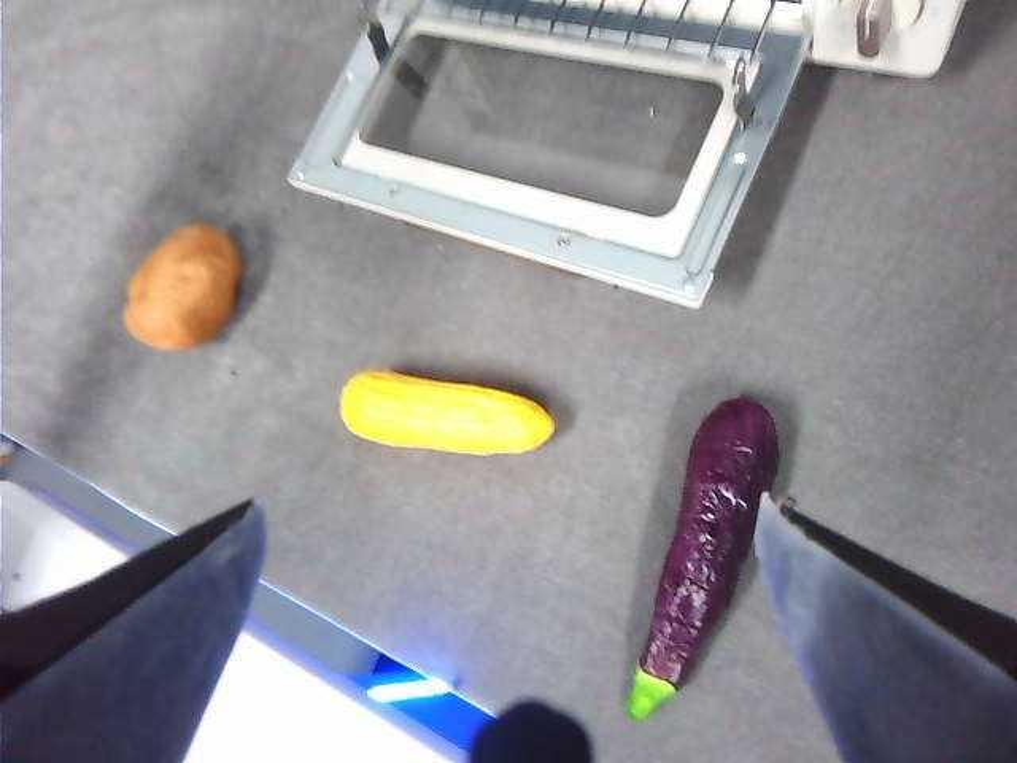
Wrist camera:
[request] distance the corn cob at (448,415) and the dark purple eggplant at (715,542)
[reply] 16.1 cm
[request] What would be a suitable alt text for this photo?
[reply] A robot gripper hovers over a grey surface holding a brown potato-like item, a yellow corn cob, a purple eggplant and an open toaster-oven-like appliance.
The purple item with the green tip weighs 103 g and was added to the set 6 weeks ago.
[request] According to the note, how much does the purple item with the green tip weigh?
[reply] 103 g
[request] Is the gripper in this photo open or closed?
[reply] The gripper is open, with its two fingers wide apart.
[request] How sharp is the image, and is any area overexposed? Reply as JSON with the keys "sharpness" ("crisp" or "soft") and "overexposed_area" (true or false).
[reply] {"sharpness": "soft", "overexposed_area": true}
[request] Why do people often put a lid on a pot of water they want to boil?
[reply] A lid traps heat and steam, so the water boils sooner.
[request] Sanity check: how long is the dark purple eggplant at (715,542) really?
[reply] 15.0 cm
